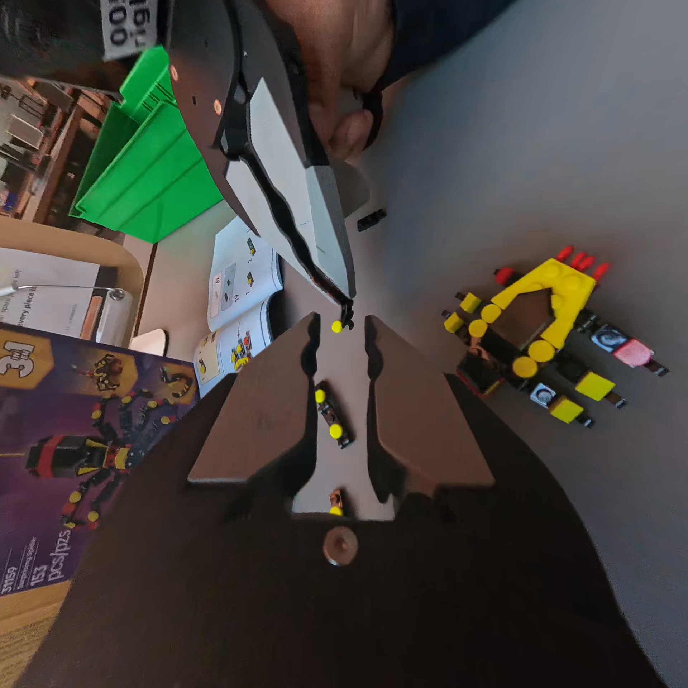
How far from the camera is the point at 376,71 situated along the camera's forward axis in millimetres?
183

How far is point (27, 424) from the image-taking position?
17.1 centimetres

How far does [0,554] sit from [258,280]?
8.86 inches

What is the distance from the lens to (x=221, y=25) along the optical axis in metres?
0.12

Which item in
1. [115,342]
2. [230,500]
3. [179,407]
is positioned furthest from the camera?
[115,342]

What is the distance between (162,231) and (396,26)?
1.321 ft

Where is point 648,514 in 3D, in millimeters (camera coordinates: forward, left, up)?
(99, -105, -58)

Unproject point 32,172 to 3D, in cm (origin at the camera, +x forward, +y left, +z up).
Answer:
(161.5, 174.5, 95.7)

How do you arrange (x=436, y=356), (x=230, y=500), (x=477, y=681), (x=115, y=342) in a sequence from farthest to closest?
1. (x=115, y=342)
2. (x=436, y=356)
3. (x=230, y=500)
4. (x=477, y=681)

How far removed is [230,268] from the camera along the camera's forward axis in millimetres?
305

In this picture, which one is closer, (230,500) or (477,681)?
(477,681)

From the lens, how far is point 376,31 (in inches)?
6.38

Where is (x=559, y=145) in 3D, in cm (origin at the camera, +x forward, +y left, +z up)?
(14.8, -11.0, 10.1)

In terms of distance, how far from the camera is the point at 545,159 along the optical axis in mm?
150

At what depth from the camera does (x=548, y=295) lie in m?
0.10

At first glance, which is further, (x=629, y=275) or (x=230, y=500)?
(x=629, y=275)

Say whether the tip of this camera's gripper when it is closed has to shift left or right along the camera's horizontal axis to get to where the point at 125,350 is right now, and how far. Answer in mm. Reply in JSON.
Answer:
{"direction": "left", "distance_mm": 169}

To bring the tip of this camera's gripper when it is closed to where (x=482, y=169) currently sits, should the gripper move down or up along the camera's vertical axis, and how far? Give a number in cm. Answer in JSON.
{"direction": "up", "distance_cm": 8.7}

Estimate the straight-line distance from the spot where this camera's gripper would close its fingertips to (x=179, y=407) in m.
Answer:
0.18

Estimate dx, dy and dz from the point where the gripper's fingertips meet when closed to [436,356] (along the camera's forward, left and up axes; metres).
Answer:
(0.004, -0.051, -0.022)

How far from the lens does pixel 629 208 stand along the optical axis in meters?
0.12

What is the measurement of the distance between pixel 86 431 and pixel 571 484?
0.892ft

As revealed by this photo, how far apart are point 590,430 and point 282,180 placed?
0.567 ft

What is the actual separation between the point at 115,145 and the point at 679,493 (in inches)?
26.84

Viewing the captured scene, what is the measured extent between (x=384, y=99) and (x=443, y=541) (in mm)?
299

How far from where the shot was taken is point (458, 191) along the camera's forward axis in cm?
17.5

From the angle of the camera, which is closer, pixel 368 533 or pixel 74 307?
pixel 368 533
